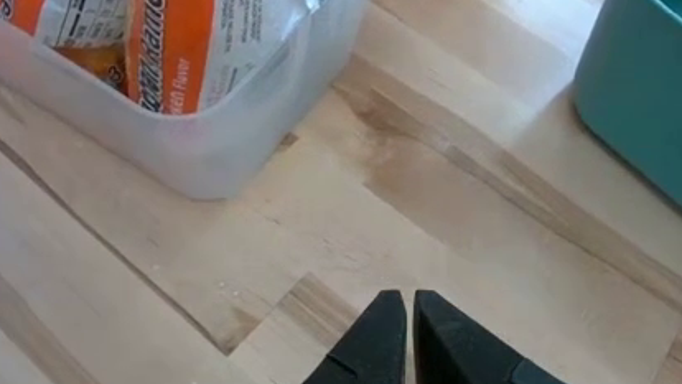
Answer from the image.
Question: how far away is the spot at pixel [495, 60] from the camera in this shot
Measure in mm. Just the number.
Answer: 270

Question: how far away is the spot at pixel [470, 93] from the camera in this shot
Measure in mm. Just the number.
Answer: 259

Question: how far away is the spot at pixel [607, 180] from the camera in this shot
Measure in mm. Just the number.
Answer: 240

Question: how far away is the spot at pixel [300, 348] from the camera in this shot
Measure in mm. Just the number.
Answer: 195

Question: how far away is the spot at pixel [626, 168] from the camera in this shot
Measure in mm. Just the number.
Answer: 243

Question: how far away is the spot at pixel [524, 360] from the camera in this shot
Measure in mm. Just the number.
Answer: 73

